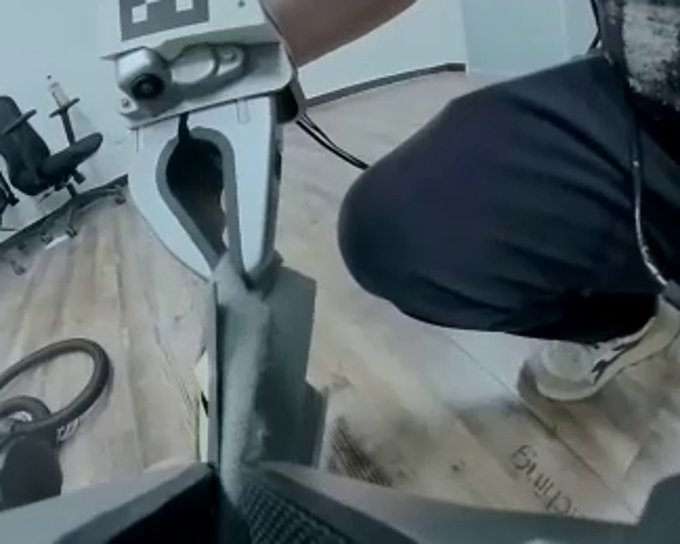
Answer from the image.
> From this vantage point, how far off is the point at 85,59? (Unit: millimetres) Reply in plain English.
The depth of the point at 85,59 is 1606 mm.
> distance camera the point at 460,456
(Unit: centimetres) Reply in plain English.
Seen from the camera, the point at 460,456 lies at a depth of 43.6 cm.
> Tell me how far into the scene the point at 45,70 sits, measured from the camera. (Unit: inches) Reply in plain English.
Along the camera's viewing axis, the point at 45,70 is 56.8 in out.
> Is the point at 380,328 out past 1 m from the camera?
No.
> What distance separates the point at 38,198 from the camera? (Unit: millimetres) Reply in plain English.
The point at 38,198 has a depth from the camera of 1706 mm.
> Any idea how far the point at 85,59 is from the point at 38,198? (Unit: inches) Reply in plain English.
The point at 38,198 lies at a distance from the point at 85,59 of about 44.7 in.
